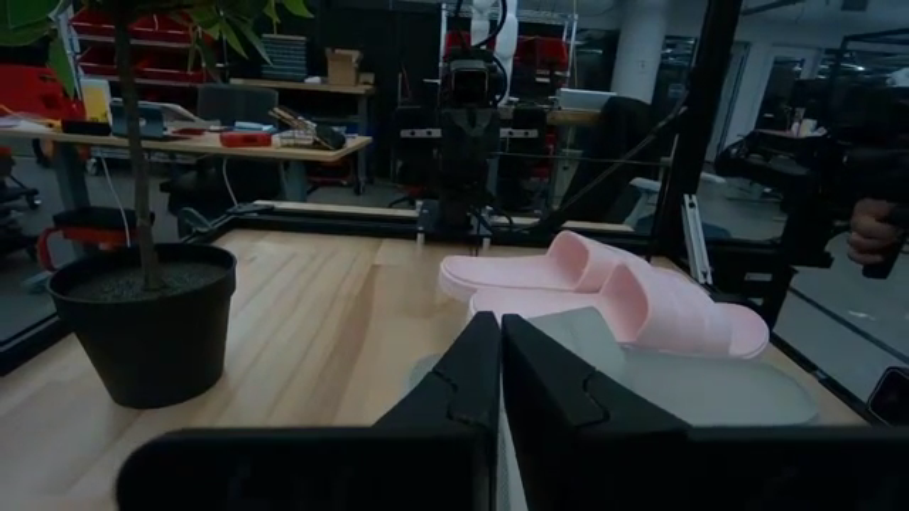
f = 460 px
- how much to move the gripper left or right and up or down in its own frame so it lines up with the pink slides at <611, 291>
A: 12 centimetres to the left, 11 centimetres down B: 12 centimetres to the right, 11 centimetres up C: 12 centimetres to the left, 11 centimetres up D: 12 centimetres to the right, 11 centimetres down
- D
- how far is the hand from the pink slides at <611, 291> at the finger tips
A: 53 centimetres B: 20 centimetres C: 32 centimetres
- C
